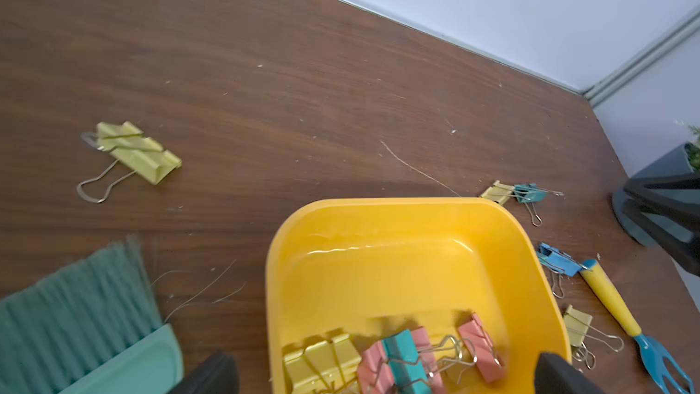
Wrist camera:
If the hand keeps moving straight where it points, how far until the fingertips are level with the pink clip @ (471, 330) (centimeters)? Round it. Answer in a sentence. The forward distance from the fingertips along the approach axis to the pink clip @ (471, 330) is 14 cm.
Please say if the pink clip @ (471, 330) is on the left or right of the tool. Answer in a sentence. With the gripper as reference, the pink clip @ (471, 330) sits to the right.
